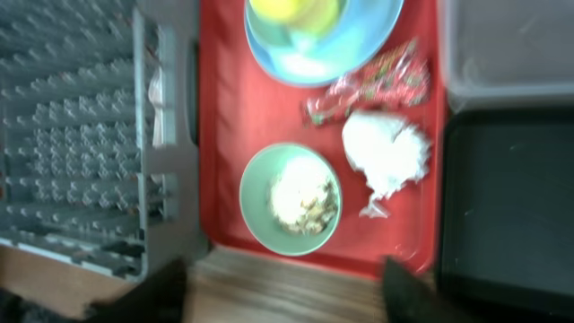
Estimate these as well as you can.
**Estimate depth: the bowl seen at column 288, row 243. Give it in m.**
0.343 m.

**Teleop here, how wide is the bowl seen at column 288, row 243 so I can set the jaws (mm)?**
126 mm.

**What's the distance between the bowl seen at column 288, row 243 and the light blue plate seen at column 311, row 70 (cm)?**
20.3 cm.

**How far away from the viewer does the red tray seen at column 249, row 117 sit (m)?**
0.383 m.

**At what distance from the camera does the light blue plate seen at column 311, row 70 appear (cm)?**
33.2 cm.

